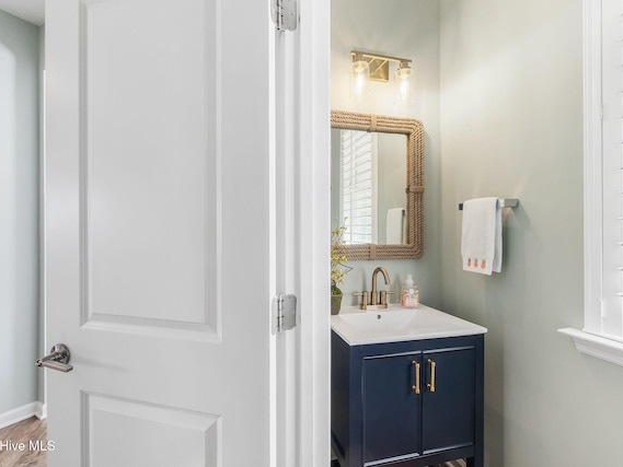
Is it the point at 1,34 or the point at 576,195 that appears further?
the point at 1,34

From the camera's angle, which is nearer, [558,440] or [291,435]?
[291,435]

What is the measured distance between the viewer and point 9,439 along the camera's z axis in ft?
6.82

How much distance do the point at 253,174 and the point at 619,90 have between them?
1.27m

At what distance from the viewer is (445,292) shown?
2030 millimetres

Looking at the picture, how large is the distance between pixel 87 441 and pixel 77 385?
16 centimetres

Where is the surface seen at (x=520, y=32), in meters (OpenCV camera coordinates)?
(0.92, -0.89, 1.54)

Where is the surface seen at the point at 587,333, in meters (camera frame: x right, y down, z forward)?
(0.99, 0.36, 1.25)

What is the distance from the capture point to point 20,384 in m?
2.30

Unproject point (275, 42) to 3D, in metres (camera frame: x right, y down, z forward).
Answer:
(-0.09, -0.48, 0.86)

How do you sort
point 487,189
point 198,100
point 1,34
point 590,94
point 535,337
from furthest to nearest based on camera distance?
point 1,34
point 487,189
point 535,337
point 590,94
point 198,100

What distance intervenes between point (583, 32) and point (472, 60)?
60 cm

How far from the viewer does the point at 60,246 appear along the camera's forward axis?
968 millimetres

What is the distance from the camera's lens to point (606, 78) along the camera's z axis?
120cm

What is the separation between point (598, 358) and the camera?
4.00 ft

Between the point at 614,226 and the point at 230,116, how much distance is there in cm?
131

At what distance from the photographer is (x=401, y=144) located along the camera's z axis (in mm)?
1998

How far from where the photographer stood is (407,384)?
142cm

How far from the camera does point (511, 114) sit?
1.59 meters

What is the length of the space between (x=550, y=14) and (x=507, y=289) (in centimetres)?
116

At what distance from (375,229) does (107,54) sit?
57.3 inches

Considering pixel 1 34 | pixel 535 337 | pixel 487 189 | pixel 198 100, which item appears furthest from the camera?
pixel 1 34

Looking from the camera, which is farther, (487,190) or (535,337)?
(487,190)
